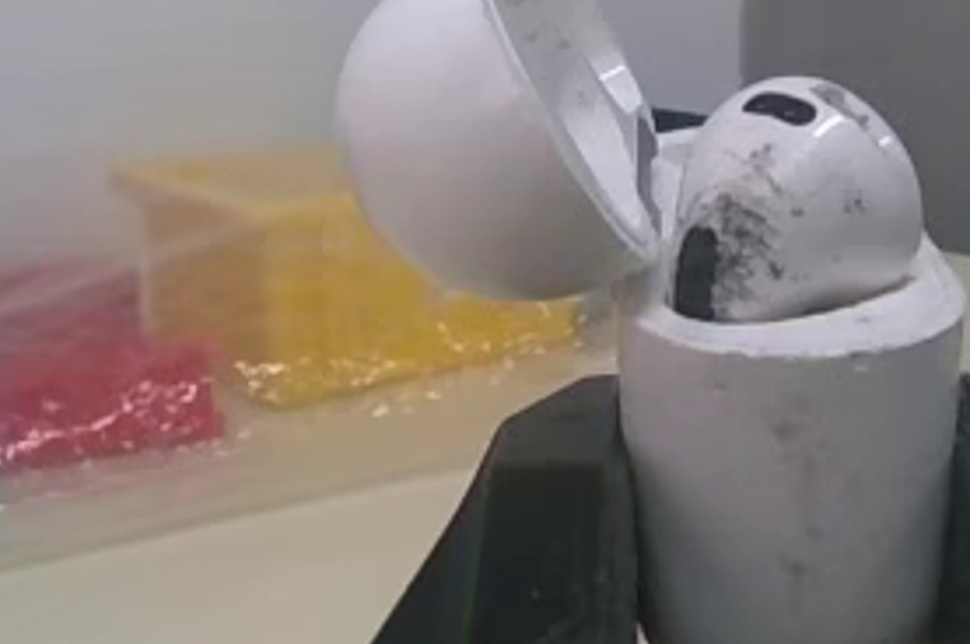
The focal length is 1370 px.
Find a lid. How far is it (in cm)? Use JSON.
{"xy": [499, 141], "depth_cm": 7.1}
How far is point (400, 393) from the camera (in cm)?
48.2
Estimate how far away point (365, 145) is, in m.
0.075
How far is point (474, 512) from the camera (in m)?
0.076
